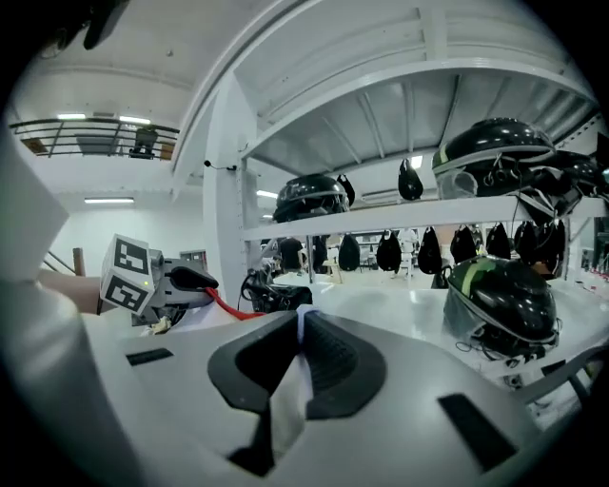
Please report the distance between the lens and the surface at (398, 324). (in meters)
0.462 meters
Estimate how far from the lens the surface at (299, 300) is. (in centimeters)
56.5 centimeters
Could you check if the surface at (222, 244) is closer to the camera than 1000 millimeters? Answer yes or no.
Yes
